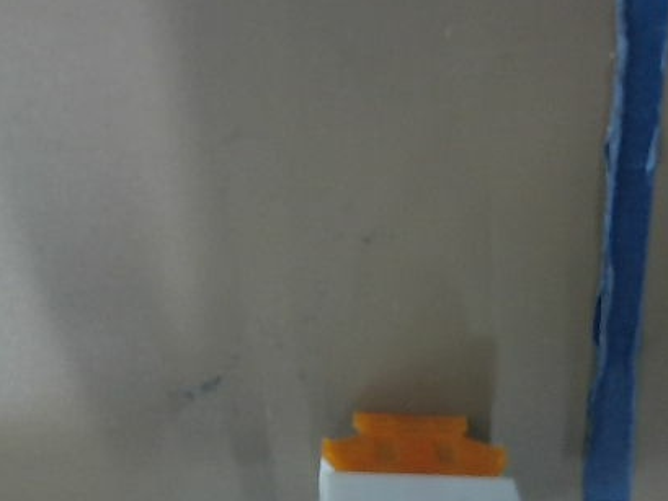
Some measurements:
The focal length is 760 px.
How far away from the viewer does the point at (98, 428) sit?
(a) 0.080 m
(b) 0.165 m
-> b
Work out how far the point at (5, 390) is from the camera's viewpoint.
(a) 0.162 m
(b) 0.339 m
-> a
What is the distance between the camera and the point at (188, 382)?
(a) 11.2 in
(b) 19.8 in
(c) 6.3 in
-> c
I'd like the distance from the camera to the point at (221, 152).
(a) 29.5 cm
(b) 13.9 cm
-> b
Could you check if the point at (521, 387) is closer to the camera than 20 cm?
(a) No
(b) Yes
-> b
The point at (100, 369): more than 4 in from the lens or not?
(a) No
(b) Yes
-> b
